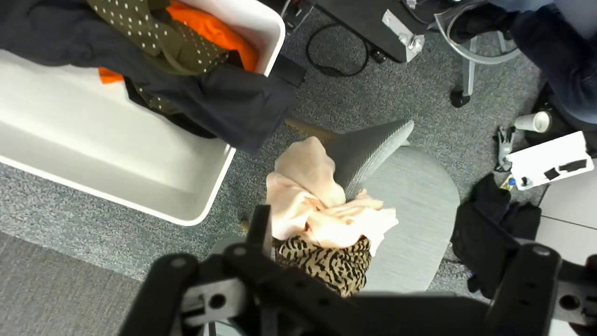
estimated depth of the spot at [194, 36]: 459 mm.
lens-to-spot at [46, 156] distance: 447 mm.
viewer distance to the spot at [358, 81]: 1335 mm.
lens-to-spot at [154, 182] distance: 541 mm.
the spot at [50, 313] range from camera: 1123 mm.
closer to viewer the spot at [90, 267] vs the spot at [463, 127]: The spot at [90, 267].
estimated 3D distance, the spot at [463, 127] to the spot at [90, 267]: 1552 mm.
